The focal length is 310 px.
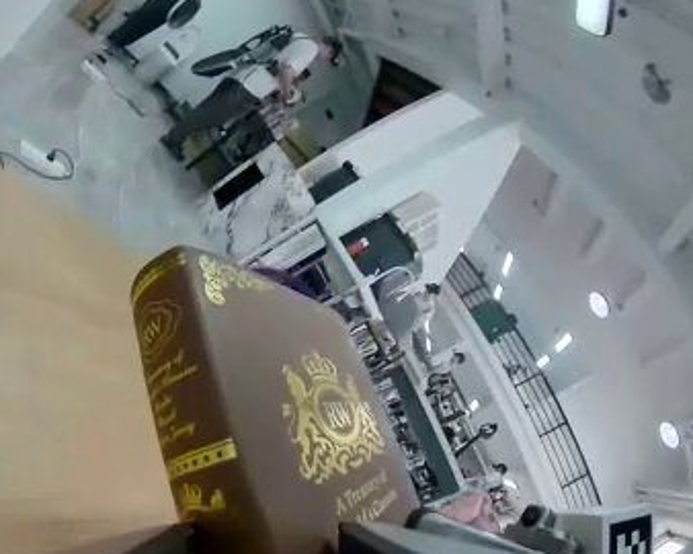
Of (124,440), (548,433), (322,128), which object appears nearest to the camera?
(124,440)

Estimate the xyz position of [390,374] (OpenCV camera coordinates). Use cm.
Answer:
(23.9, 48.5, 155.9)

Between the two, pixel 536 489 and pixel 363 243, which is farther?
pixel 536 489

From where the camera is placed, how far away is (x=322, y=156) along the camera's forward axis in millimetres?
3149

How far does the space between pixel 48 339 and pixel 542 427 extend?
8.415 metres

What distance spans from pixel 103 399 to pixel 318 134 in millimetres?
5853

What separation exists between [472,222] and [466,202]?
72.5 centimetres

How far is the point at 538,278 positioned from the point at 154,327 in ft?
27.681

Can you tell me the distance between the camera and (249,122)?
281.2 cm

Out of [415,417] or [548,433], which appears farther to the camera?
[548,433]

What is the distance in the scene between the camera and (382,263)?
2.540 m

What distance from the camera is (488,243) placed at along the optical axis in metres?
8.033

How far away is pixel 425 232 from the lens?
4.378m

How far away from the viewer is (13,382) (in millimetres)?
129

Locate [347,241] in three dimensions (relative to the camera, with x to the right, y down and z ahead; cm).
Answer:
(1.1, -29.5, 265.7)

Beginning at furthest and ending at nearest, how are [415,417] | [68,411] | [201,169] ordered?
[201,169], [415,417], [68,411]

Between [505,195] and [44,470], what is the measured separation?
906.1cm

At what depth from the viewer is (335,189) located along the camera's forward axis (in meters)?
2.906

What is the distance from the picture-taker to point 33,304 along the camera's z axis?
183 millimetres

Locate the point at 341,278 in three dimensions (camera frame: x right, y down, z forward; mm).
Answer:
(-31, 5, 1994)

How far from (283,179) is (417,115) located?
1.769 meters

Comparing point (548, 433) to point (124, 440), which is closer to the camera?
point (124, 440)

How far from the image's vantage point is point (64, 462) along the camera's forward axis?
0.435ft
